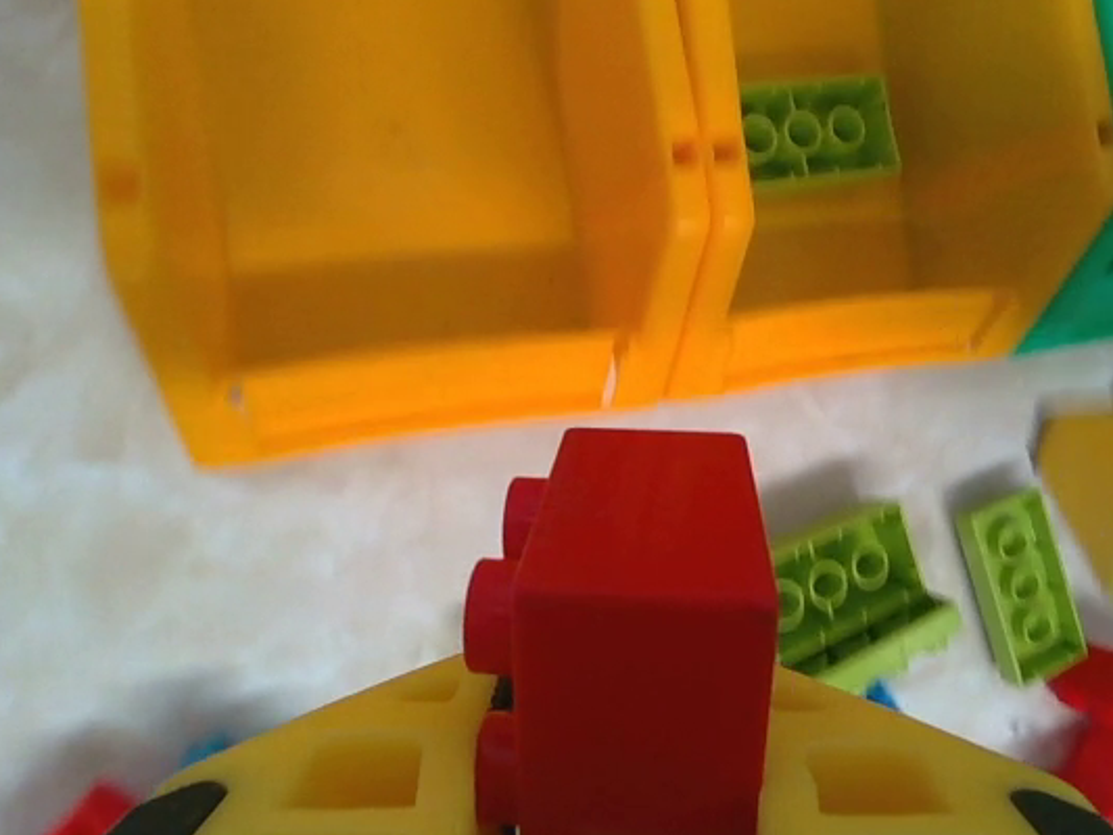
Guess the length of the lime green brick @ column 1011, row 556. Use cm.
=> 6.4 centimetres.
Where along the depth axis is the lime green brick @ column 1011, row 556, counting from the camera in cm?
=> 28.7 centimetres.
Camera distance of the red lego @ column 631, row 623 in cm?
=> 5.6 centimetres.
